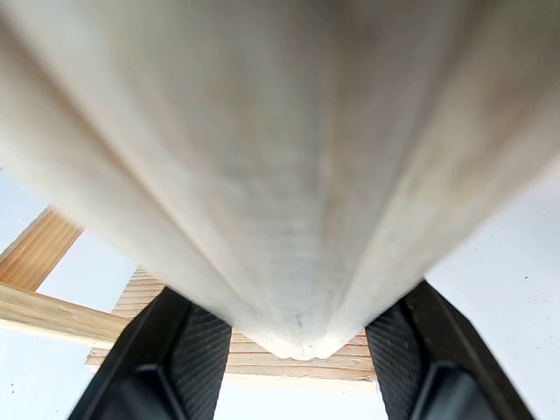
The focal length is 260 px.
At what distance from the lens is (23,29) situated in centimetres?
3.7

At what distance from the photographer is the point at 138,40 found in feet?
0.12

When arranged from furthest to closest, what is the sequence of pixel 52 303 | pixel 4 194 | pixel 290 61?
pixel 4 194
pixel 52 303
pixel 290 61

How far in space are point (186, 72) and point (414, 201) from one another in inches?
1.75

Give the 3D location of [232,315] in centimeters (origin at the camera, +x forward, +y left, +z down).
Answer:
(6.9, 1.5, 2.3)

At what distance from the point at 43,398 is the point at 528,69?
32.9 cm

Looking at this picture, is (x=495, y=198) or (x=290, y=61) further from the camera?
(x=495, y=198)

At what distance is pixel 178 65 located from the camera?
0.04 m

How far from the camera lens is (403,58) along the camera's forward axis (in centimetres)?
4.0

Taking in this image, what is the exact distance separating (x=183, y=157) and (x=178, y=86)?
0.036 feet

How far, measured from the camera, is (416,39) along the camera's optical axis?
0.126 feet

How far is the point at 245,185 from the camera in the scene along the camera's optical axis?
0.05m

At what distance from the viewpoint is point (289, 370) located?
10.2 cm

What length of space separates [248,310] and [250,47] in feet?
0.18

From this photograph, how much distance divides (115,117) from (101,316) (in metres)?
0.12

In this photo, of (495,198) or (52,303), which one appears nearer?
(495,198)

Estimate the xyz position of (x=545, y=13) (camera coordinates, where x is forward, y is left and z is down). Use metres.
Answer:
(0.039, -0.039, -0.033)

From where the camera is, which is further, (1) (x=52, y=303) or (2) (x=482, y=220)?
(1) (x=52, y=303)

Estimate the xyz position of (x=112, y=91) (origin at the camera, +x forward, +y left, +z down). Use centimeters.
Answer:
(4.1, 2.7, -2.1)

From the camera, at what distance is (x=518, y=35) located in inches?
1.57

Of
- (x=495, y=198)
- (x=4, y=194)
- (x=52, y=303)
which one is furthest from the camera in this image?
(x=4, y=194)

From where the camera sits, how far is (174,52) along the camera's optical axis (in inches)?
1.49

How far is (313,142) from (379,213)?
19mm
